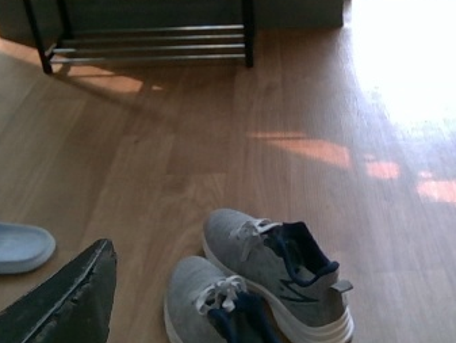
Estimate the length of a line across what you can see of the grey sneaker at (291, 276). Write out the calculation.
True size ≈ 24.8 cm
Edges: (225, 209), (351, 337)
Size in the image = √((351 - 225)² + (337 - 209)²) = 180 px
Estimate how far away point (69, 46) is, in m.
1.376
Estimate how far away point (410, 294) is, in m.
0.720
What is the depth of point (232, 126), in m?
1.075
